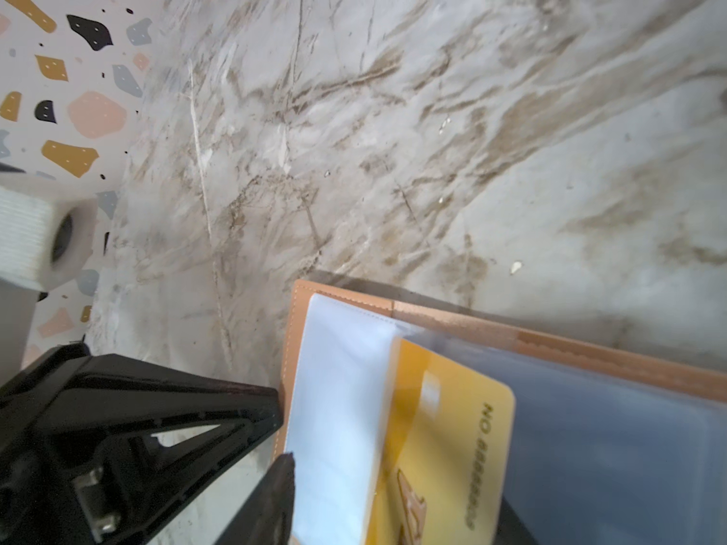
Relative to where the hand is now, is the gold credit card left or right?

Right

